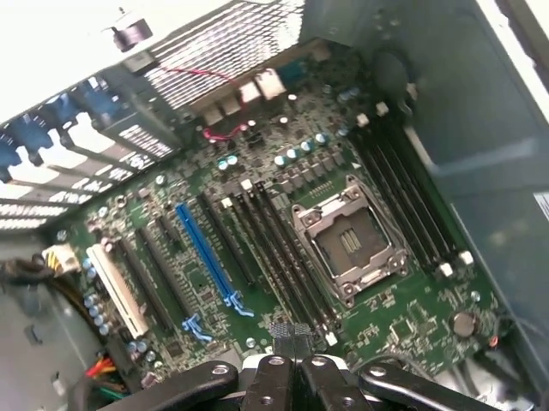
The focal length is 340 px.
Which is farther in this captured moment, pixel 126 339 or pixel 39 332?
pixel 126 339

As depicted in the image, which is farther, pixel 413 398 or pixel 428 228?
pixel 428 228

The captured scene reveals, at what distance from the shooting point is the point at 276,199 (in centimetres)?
30.1

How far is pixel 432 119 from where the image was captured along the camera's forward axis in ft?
0.86

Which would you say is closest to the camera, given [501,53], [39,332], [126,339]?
[501,53]

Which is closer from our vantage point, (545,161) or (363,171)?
(545,161)

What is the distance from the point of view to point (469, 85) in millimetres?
206

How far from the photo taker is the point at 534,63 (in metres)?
0.16

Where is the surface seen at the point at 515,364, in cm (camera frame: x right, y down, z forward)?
(22.9, 14.7, 31.6)

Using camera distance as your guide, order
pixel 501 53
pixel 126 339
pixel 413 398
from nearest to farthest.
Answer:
pixel 413 398 → pixel 501 53 → pixel 126 339

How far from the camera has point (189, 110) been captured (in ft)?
0.90

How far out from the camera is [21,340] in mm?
227

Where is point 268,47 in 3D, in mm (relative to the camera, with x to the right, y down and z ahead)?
(-4, -121, 250)

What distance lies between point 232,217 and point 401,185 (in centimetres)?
15.3

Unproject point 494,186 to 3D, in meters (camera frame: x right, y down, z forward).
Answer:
(0.153, -0.016, 0.231)

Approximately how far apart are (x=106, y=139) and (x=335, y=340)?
0.752 ft

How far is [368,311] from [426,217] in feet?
0.32

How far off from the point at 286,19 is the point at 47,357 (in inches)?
11.40

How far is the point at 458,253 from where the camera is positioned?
0.954ft

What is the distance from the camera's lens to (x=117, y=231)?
299 millimetres

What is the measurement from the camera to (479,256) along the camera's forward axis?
29.5 cm

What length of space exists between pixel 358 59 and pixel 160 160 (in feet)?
0.66

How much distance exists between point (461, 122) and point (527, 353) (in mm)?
226
